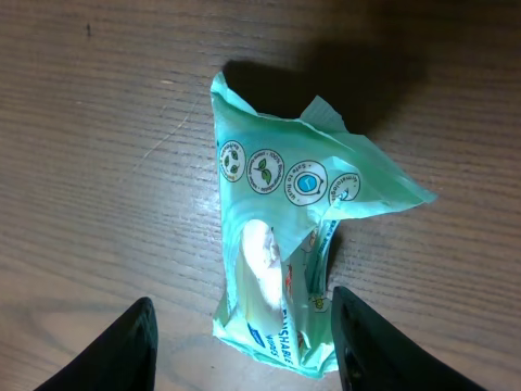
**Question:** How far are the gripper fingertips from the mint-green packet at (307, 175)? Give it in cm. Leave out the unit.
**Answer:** 4.7

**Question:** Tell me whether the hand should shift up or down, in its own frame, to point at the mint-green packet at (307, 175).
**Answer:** up

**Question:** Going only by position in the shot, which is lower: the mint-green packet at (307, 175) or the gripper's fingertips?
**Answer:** the gripper's fingertips

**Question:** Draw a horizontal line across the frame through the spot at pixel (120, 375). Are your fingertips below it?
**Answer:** no

